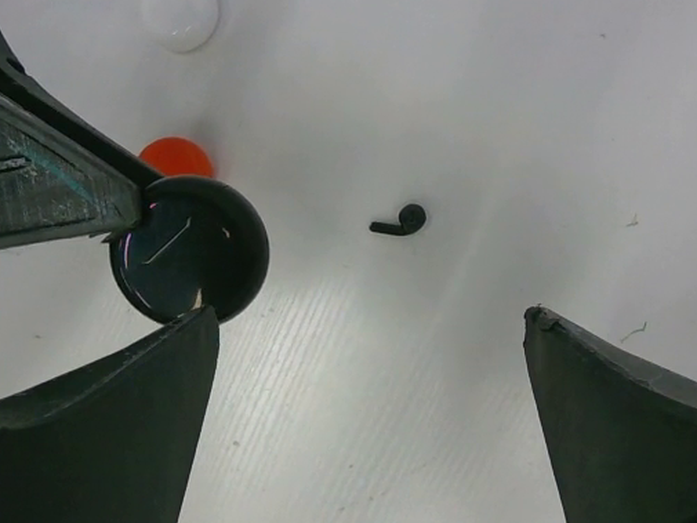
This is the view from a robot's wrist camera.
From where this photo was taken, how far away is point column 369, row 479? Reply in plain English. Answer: Point column 369, row 479 appears at a camera distance of 30.3 centimetres.
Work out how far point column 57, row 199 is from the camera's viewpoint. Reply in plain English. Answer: Point column 57, row 199 appears at a camera distance of 15.8 centimetres.
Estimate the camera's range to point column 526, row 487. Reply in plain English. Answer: The camera sees point column 526, row 487 at a depth of 28.5 centimetres.
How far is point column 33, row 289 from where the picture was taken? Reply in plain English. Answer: Relative to the camera, point column 33, row 289 sits at a depth of 35.7 centimetres.
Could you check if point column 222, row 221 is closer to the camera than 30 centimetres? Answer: Yes.
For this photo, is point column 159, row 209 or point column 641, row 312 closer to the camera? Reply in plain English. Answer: Of point column 159, row 209 and point column 641, row 312, the lower depth value goes to point column 159, row 209.
